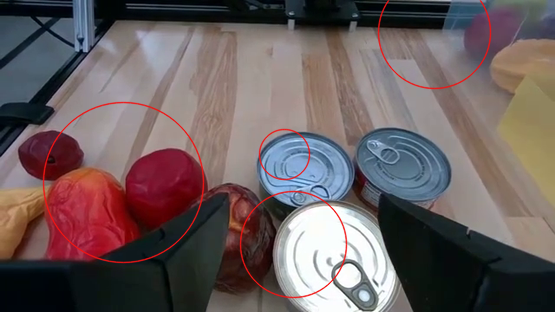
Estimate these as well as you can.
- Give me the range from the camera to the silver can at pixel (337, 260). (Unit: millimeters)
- The silver can at pixel (337, 260) sits about 190mm away.
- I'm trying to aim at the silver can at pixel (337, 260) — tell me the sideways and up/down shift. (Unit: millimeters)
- Needs 29mm right and 77mm down to point at the silver can at pixel (337, 260).
